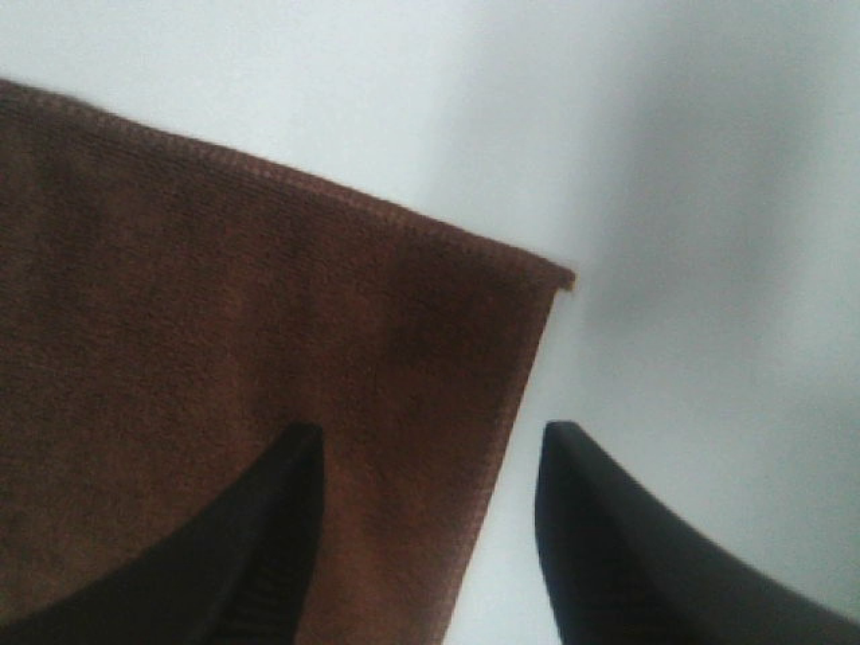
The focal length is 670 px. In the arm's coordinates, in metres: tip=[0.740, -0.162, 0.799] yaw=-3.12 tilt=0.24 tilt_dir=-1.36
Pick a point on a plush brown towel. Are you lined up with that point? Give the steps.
Plush brown towel: pixel (204, 296)
Spot straight below the gripper: (435, 394)
Offset right in the image ~ -0.058 m
Offset up in the image ~ 0.025 m
Image right, in the arm's axes = (cos(yaw), sin(yaw)) = (cos(-3.12), sin(-3.12)) = (-1.000, -0.022)
Image up, in the arm's axes = (-sin(yaw), cos(yaw)) = (0.022, -1.000)
Move = offset right * image right + offset up * image up = -0.058 * (-1.000, -0.022) + 0.025 * (0.022, -1.000) = (0.059, -0.024) m
Goal = tip + move = (0.740, -0.162) + (0.059, -0.024) = (0.799, -0.186) m
Distance to move = sqrt(0.059**2 + (-0.024)**2) = 0.064 m
Lined up (within 0.02 m)? 0.064 >= 0.02, so no
